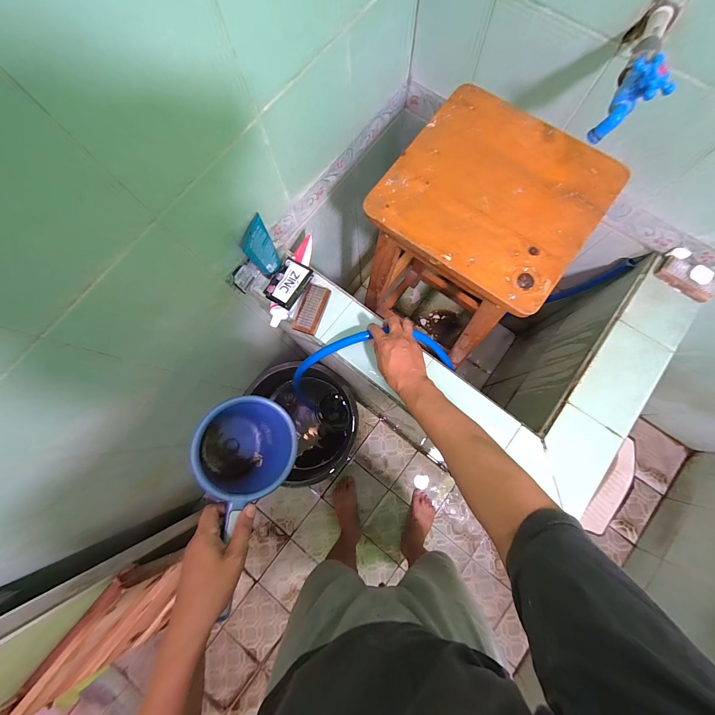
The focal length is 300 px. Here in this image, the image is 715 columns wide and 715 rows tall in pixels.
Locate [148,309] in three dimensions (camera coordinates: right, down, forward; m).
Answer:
(-0.325, -0.074, 0.473)

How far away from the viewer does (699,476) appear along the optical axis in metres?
1.071

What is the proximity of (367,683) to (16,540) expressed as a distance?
0.695 meters

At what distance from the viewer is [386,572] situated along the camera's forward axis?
1.236 meters

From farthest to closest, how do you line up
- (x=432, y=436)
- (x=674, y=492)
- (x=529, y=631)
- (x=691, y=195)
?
(x=674, y=492) > (x=691, y=195) > (x=432, y=436) > (x=529, y=631)

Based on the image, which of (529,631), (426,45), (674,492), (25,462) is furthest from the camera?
(674,492)

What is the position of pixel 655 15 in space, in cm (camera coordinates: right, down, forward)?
(38.8, -44.6, 39.6)

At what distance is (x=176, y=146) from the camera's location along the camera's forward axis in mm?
361

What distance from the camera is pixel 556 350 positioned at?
0.768 meters

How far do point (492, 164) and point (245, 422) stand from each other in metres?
0.585

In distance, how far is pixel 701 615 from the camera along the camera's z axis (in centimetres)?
79.3

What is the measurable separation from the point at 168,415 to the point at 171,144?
0.565 meters

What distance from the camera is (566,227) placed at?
43.9cm

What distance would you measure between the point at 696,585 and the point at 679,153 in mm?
1075

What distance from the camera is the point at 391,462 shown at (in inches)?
50.91

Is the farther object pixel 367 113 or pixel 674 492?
pixel 674 492

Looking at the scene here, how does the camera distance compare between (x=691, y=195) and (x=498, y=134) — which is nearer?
(x=498, y=134)

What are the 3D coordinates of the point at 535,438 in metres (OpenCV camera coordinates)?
(0.327, 0.149, 0.558)

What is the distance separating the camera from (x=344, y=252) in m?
0.980

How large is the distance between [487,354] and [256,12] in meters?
1.147

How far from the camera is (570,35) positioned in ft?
1.544

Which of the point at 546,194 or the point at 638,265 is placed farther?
the point at 638,265

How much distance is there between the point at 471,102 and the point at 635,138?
288mm
